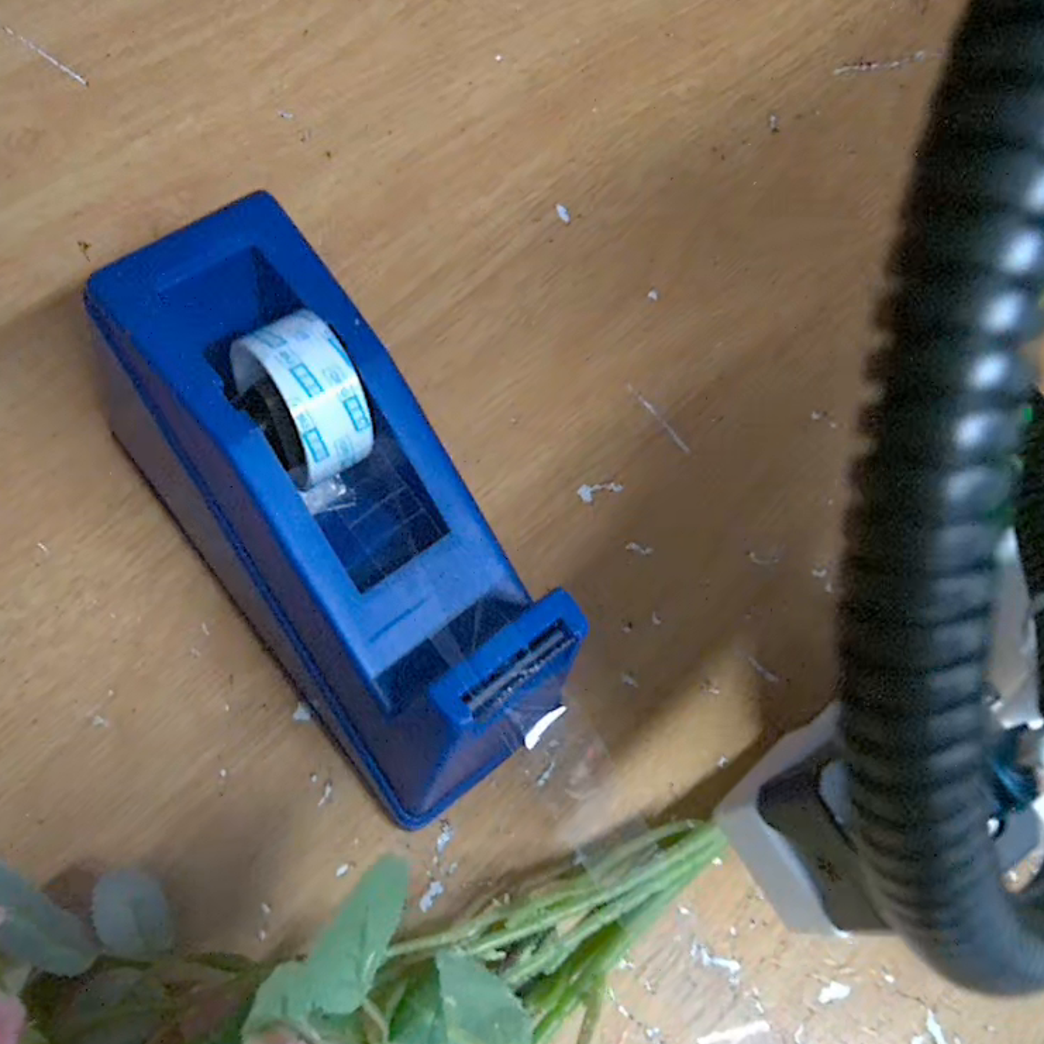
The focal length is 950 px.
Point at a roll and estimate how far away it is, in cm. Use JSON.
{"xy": [305, 390], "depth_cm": 22.6}
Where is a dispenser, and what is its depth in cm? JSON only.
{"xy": [319, 513], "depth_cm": 23.8}
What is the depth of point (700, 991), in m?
0.272
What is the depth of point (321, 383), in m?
0.228
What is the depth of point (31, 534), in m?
0.281
